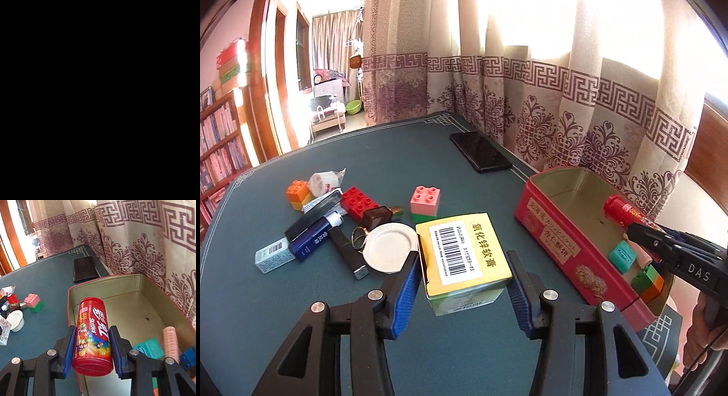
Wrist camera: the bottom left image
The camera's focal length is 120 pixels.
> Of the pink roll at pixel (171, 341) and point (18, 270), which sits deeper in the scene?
Point (18, 270).
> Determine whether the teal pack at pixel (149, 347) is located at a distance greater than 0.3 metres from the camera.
no
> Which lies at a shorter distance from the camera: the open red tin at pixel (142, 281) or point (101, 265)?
The open red tin at pixel (142, 281) is closer to the camera.
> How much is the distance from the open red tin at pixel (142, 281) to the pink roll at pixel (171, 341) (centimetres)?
Best guess: 16 centimetres.
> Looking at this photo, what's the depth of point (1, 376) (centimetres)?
4 centimetres from the camera.
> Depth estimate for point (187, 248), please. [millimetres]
Looks like 102 millimetres.
